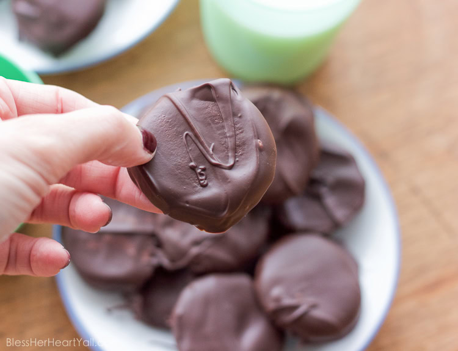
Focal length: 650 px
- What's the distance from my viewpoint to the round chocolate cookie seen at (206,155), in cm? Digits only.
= 24.8
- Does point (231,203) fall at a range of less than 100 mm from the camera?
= No
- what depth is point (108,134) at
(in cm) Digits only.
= 23.2
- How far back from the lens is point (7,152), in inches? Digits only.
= 8.5
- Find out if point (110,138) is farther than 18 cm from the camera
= Yes
